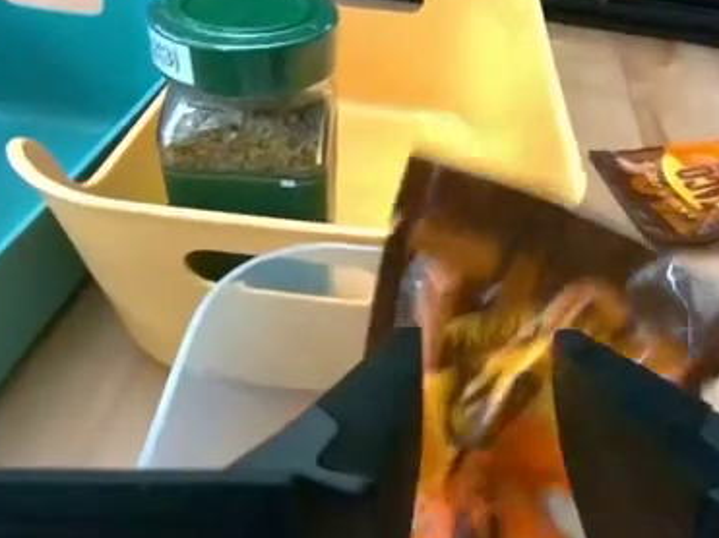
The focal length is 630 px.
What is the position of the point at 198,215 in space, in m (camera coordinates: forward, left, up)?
(0.144, 0.036, 0.012)

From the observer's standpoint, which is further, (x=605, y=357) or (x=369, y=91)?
(x=369, y=91)

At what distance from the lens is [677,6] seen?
1.442ft

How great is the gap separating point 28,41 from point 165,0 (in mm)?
173

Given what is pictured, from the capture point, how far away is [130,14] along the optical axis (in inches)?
10.58

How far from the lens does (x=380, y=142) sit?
308 mm

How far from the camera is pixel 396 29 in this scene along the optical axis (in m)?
0.30

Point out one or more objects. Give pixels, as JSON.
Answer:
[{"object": "clear tray", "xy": [256, 329]}, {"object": "shiny orange sachet", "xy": [535, 308]}]

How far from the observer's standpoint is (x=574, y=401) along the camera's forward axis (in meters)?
0.09

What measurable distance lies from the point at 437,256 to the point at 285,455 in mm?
53

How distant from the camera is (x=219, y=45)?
0.455ft

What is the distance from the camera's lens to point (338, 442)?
65 mm

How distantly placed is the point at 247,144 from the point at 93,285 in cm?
11.0

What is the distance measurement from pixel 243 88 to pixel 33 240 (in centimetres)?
8.1

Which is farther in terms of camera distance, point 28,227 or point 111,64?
point 111,64

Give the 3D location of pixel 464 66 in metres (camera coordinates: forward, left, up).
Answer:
(0.304, -0.052, 0.100)

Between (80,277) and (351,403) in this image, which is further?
(80,277)

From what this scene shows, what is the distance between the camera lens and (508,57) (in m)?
0.27
